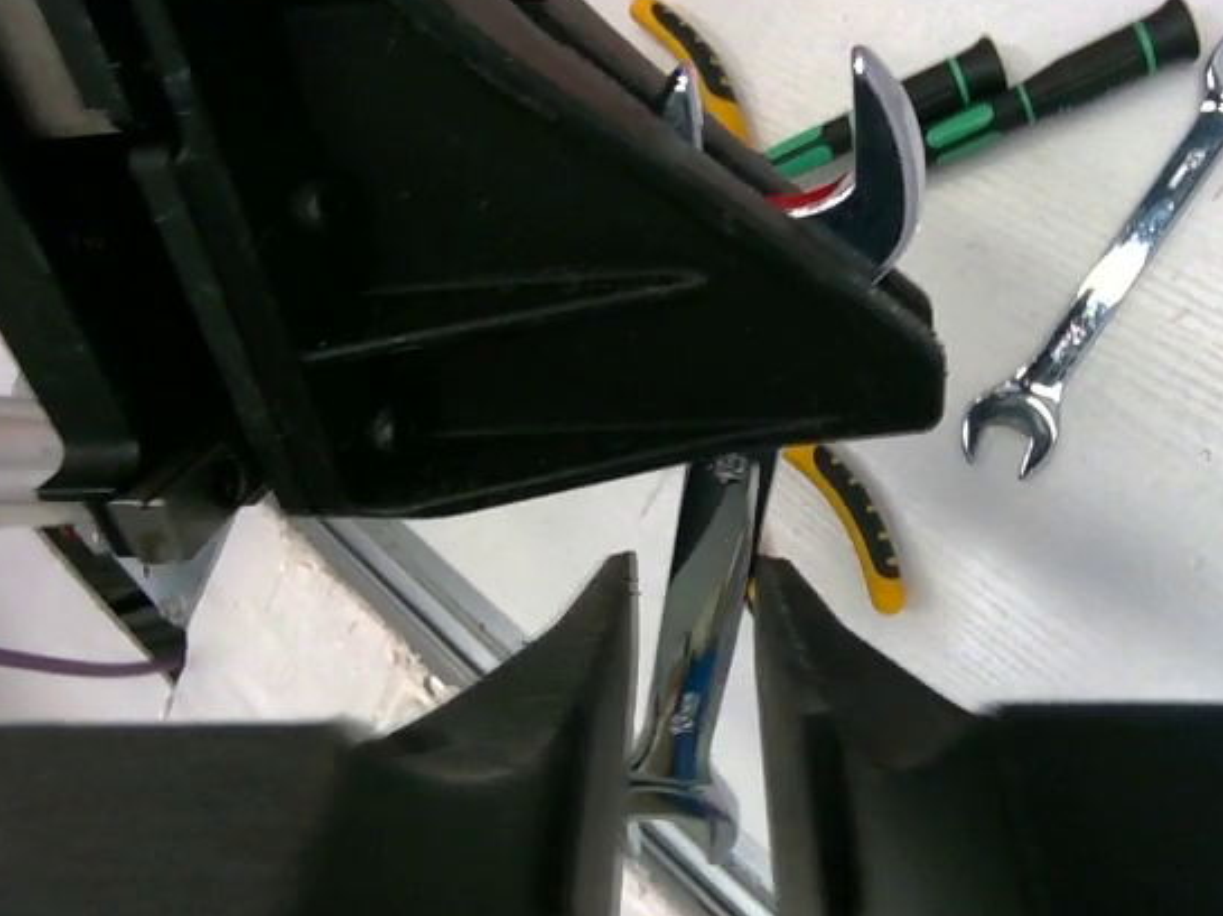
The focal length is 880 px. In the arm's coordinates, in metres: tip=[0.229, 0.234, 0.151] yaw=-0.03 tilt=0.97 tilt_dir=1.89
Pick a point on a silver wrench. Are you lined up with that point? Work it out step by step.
Silver wrench: pixel (1022, 406)
Going straight down, the gripper lands at: (691, 578)
Offset right in the picture ≈ 0.036 m
Offset up in the picture ≈ 0.039 m
Picture right, in the arm's axes = (cos(yaw), sin(yaw)) = (cos(-0.03), sin(-0.03)) = (1.000, -0.030)
Picture up, in the arm's axes = (-sin(yaw), cos(yaw)) = (0.030, 1.000)
Move = offset right * picture right + offset up * picture up = 0.036 * (1.000, -0.030) + 0.039 * (0.030, 1.000) = (0.037, 0.038) m
Goal = tip + move = (0.229, 0.234) + (0.037, 0.038) = (0.266, 0.272) m
Distance to move = sqrt(0.037^2 + 0.038^2) = 0.053 m
Lined up (within 0.02 m)? 0.053 >= 0.02, so no
